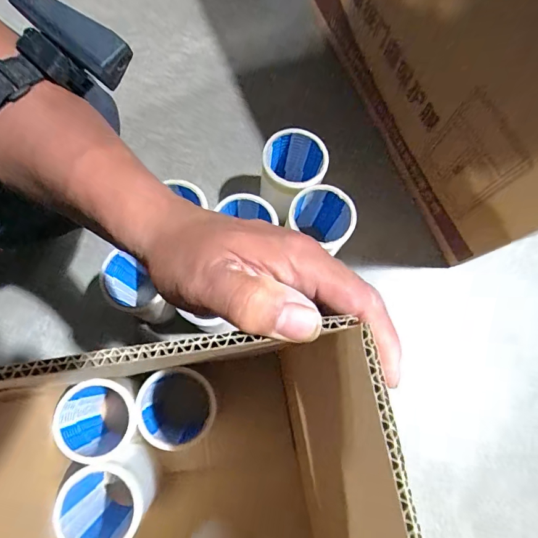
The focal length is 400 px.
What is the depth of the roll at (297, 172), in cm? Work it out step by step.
Edge pixels: (317, 135), (260, 196)
Physical size ≈ 12.6 cm
Apparent size = √((317 - 260)² + (196 - 135)²) = 83 px
Depth = focal length · physical size / apparent size = 400 · 12.6 / 83 = 60.7 cm
